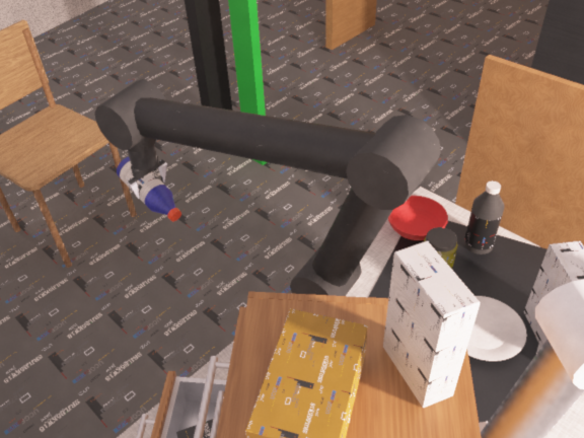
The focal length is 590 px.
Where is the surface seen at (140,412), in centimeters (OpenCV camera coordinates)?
(-51.3, 65.4, 197.0)

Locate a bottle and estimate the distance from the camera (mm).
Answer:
(485, 220), 1407 mm

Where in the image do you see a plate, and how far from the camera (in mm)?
(496, 332), 1312 mm

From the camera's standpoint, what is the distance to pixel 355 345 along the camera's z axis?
67.9 centimetres

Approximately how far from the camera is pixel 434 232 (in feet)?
4.39

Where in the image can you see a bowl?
(418, 217)

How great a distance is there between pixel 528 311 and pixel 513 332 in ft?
0.20

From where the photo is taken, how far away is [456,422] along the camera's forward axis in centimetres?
67.7

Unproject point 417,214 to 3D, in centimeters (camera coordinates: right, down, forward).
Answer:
(32.8, -1.2, 158.0)

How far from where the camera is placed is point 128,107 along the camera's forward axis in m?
1.12

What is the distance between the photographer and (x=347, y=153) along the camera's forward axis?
0.91 metres

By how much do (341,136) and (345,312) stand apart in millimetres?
284

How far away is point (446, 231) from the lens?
1.34m

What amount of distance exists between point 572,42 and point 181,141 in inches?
68.54

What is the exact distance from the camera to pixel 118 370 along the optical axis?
6.856 feet

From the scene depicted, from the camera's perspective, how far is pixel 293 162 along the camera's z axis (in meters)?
0.97

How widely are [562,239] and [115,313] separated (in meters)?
1.59
